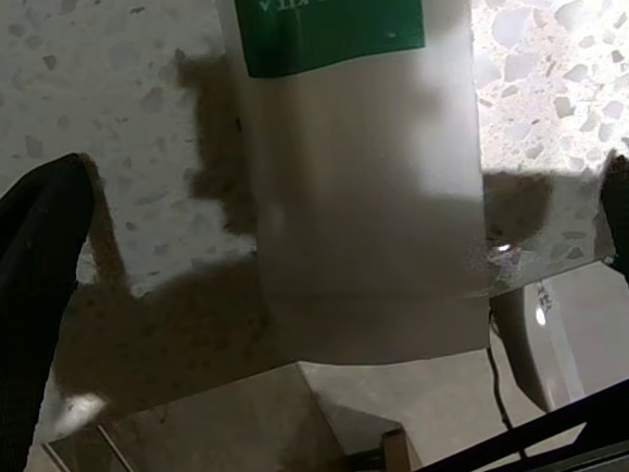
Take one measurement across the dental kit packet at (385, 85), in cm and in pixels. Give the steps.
Real size ≈ 3.8 cm
Edge pixels: (239, 94), (473, 80)
Apparent size = √((473 - 239)² + (94 - 80)²) = 234 px
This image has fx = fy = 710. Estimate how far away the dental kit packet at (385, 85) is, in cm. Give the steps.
Distance from the camera = focal length · real size / apparent size = 710 · 3.8 / 234 = 11.5 cm
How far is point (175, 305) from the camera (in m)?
0.140
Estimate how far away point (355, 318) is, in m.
0.131
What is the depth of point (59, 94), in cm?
12.1
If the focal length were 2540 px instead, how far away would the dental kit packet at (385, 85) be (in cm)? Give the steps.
Distance from the camera = focal length · real size / apparent size = 2540 · 3.8 / 234 = 41.2 cm
